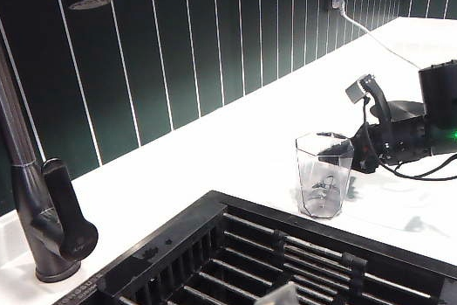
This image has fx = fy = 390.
**Question:** Give me the width of the mug at (323, 175), please. Tell me briefly.
**Answer:** Just about 7 cm.

**Question:** Along whichever side is longest, how long is the mug at (323, 175)? Tell me briefly.
**Answer:** Approximately 12 cm.

**Question:** What distance separates the black slatted rack at (282, 274) from the camera? Tell me briefly.
**Answer:** I'd say 55 cm.

